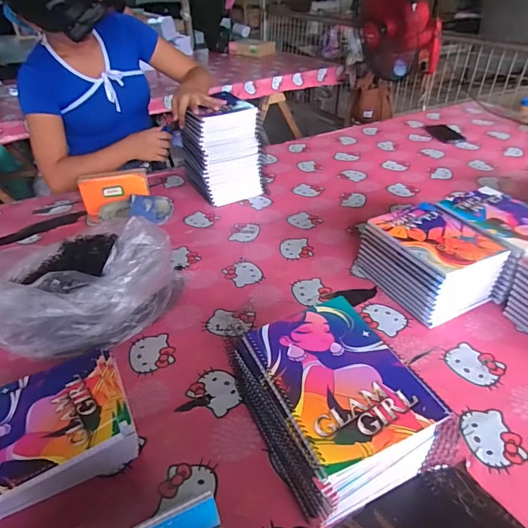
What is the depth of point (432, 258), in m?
0.698
